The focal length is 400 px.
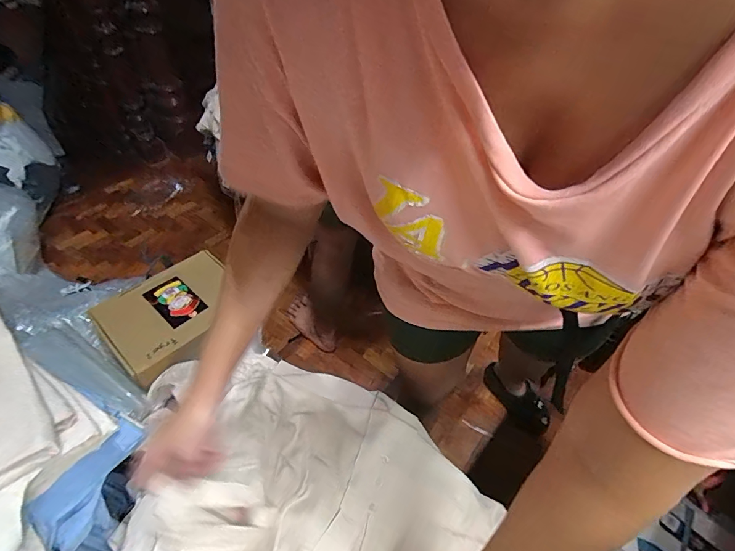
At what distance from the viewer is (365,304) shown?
4.965 feet

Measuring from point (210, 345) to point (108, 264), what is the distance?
1511 mm

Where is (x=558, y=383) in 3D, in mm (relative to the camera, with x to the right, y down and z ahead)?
(250, 142, 518)

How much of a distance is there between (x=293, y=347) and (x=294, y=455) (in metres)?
0.763

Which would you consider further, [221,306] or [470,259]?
[221,306]

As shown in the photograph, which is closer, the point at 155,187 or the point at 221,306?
the point at 221,306

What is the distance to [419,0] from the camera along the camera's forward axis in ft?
0.555

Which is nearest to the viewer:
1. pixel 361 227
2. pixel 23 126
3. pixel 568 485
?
pixel 568 485

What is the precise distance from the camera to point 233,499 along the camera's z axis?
0.471 m

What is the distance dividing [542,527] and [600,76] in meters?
0.297

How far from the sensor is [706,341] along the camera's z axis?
0.183m

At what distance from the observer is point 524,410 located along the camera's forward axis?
4.298 ft

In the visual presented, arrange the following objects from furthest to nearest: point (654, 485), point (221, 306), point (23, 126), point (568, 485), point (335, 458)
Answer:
1. point (23, 126)
2. point (335, 458)
3. point (221, 306)
4. point (568, 485)
5. point (654, 485)

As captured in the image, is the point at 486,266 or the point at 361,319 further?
the point at 361,319

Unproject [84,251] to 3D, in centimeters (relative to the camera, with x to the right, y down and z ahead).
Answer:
(-118.6, -9.9, 165.7)

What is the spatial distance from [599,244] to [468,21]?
0.125 m

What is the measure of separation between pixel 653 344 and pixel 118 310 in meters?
0.917

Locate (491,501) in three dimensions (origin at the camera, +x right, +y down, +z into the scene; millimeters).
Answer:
(205, 373, 653)

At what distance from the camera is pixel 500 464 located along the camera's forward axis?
125.4cm

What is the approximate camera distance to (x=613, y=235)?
19.5 centimetres

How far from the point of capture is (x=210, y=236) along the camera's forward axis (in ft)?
6.104

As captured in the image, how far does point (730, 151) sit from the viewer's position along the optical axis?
14.3 centimetres

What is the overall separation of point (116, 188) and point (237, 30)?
2.249 m
